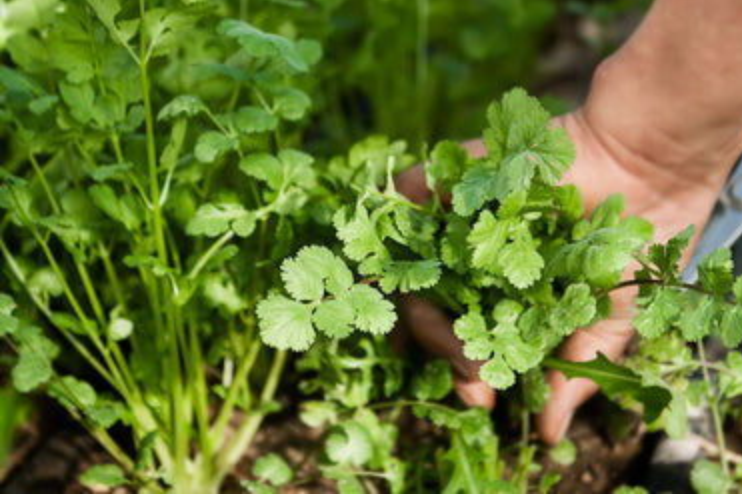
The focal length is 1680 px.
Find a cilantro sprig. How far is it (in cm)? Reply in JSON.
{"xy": [471, 249], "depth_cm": 62.5}
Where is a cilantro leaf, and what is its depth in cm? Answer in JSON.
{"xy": [313, 273], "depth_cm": 60.4}
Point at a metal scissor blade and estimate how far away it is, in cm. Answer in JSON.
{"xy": [739, 205], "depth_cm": 74.7}
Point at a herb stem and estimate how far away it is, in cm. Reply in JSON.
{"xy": [149, 111], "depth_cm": 63.0}
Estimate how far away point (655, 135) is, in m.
0.73
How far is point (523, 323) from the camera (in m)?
0.63
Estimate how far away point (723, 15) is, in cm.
72.0
